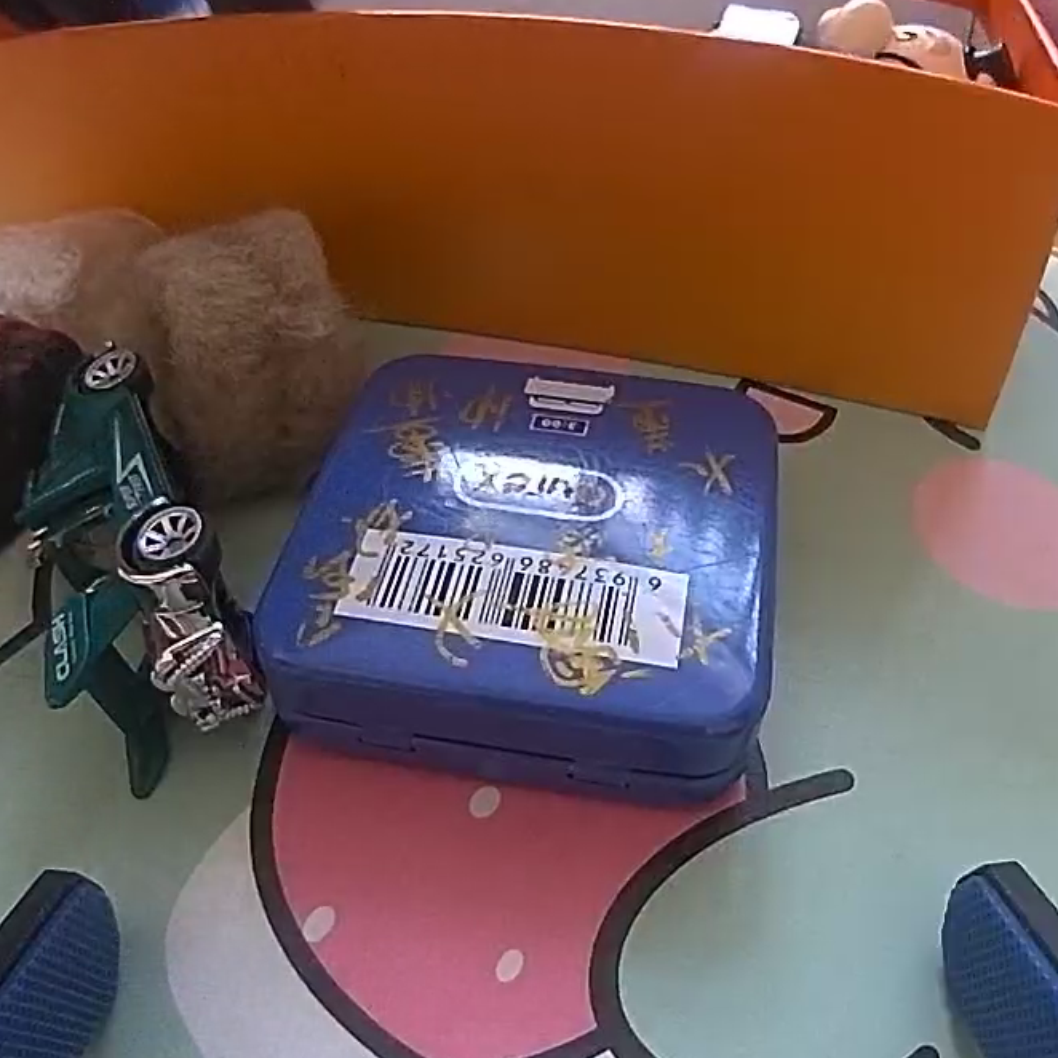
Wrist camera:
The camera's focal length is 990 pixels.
**Question:** Is the orange box @ 807,219's pixel x-coordinate greater than half the image width?
**Answer:** Yes

**Question:** Where should a robot be, left or right of the orange box @ 807,219, to pull it away from the side edge of the picture it's nearest?
**Answer:** Left

